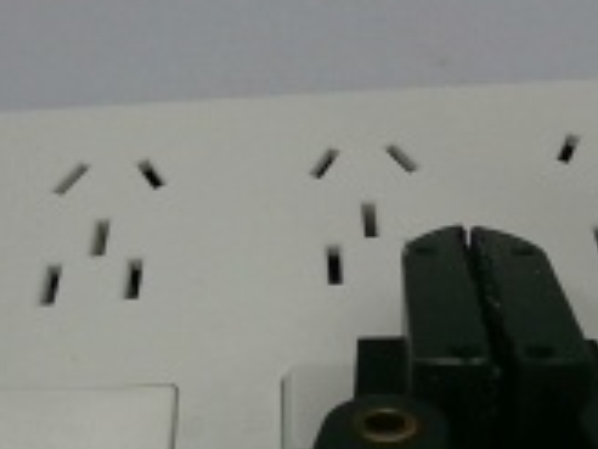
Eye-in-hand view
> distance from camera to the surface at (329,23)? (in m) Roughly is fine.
0.21 m
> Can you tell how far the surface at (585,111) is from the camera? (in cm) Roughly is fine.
14 cm
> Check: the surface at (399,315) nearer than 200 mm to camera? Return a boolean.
True
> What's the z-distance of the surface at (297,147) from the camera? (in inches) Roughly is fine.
6 in
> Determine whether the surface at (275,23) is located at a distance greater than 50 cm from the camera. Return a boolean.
False
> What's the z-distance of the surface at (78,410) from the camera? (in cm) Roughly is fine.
11 cm
